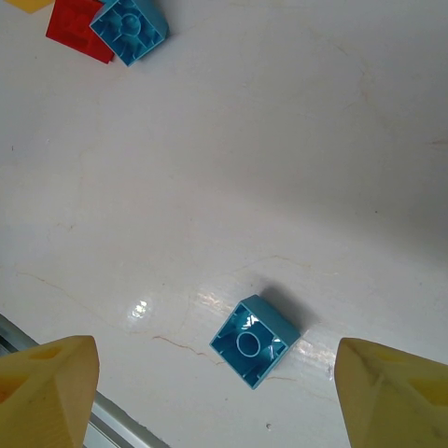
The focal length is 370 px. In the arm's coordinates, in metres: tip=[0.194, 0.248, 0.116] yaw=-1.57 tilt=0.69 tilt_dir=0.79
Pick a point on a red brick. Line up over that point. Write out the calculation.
Red brick: pixel (78, 28)
Going straight down, the gripper lands at: (320, 291)
Gap right in the image ≈ -0.152 m
Gap up in the image ≈ 0.162 m
Image right, in the arm's axes = (cos(yaw), sin(yaw)) = (cos(-1.57), sin(-1.57)) = (0.001, -1.000)
Image up, in the arm's axes = (-sin(yaw), cos(yaw)) = (1.000, 0.001)
Move = gap right × image right + gap up × image up = -0.152 × (0.001, -1.000) + 0.162 × (1.000, 0.001) = (0.162, 0.152) m
Target = tip + move = (0.194, 0.248) + (0.162, 0.152) = (0.356, 0.400) m
Distance to move = √(0.162² + 0.152²) = 0.222 m
Already lined up (within 0.02 m)? 0.222 ≥ 0.02, so no
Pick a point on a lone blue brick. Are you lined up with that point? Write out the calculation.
Lone blue brick: pixel (253, 341)
Going straight down, the gripper lands at: (320, 291)
Gap right in the image ≈ -0.029 m
Gap up in the image ≈ -0.025 m
Image right, in the arm's axes = (cos(yaw), sin(yaw)) = (cos(-1.57), sin(-1.57)) = (0.001, -1.000)
Image up, in the arm's axes = (-sin(yaw), cos(yaw)) = (1.000, 0.001)
Move = gap right × image right + gap up × image up = -0.029 × (0.001, -1.000) + (-0.025) × (1.000, 0.001) = (-0.025, 0.029) m
Target = tip + move = (0.194, 0.248) + (-0.025, 0.029) = (0.169, 0.277) m
Distance to move = √((-0.025)² + 0.029²) = 0.038 m
Lined up (within 0.02 m)? 0.038 ≥ 0.02, so no
